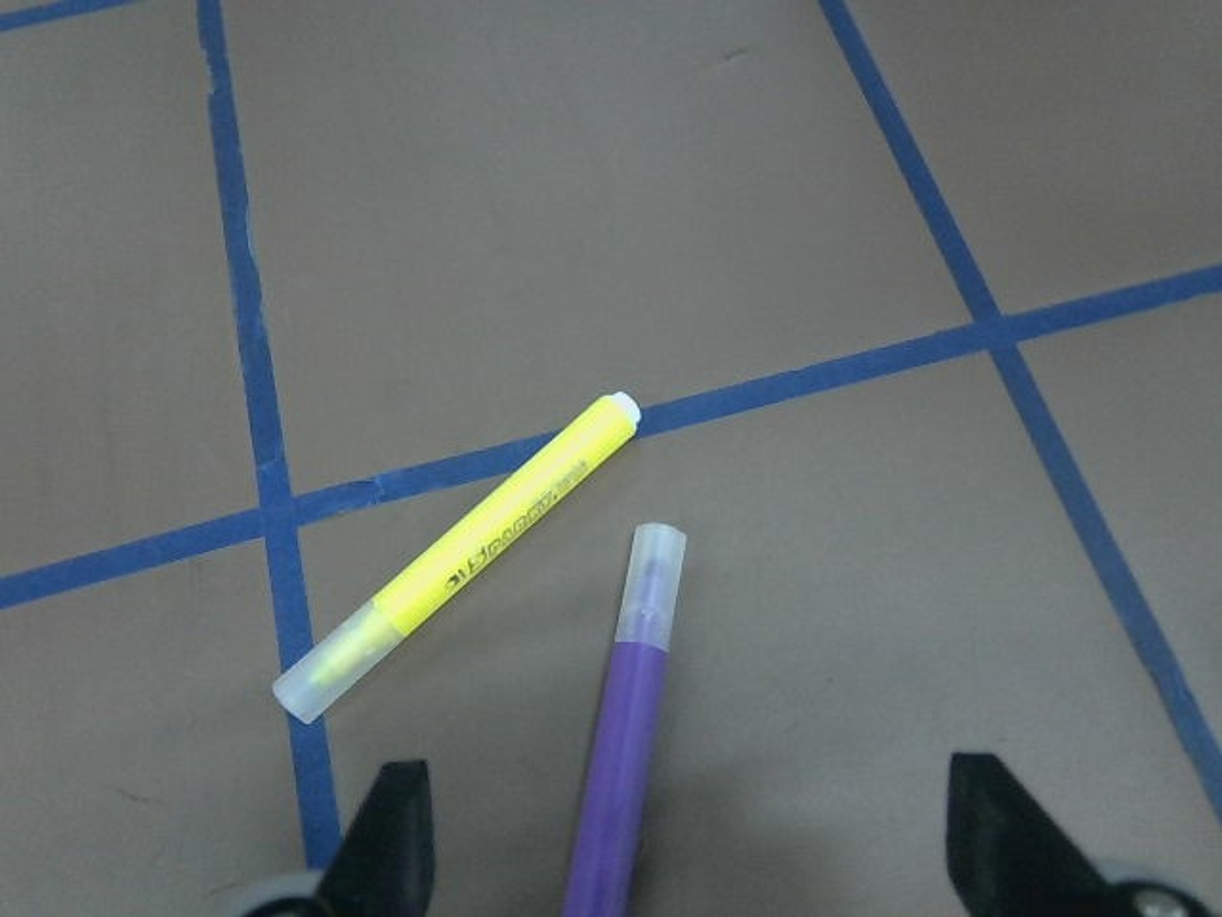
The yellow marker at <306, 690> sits 0.245 m from the camera.
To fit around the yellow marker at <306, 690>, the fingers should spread 0.014 m.
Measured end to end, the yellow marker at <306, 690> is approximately 0.132 m.
